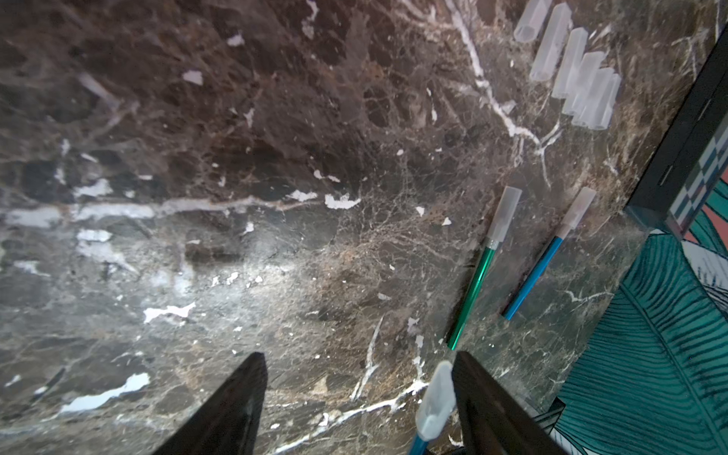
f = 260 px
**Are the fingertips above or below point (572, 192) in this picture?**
Below

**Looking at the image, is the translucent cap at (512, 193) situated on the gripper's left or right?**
Right

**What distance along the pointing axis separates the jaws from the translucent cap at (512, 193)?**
0.121 m

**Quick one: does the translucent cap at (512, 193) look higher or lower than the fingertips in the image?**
Higher

